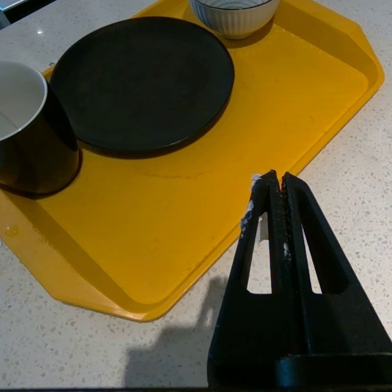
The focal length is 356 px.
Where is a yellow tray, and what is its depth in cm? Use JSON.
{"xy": [160, 240], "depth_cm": 31.6}
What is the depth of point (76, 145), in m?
0.331
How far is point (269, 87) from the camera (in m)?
0.406
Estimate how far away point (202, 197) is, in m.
0.337
